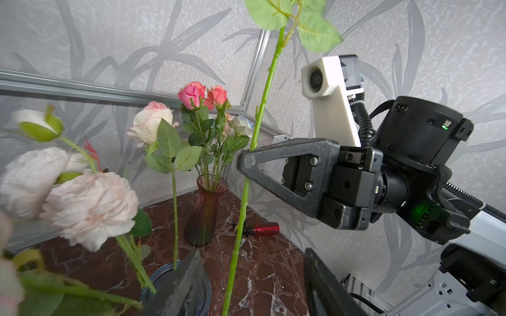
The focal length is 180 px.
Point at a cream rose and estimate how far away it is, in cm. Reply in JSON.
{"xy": [150, 123], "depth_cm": 30.4}
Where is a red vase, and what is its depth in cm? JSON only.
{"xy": [205, 210], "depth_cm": 56.5}
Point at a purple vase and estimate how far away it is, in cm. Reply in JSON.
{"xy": [161, 276], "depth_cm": 29.1}
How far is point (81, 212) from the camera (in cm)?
15.8
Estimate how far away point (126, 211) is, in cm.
18.8
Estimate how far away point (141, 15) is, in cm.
45.7
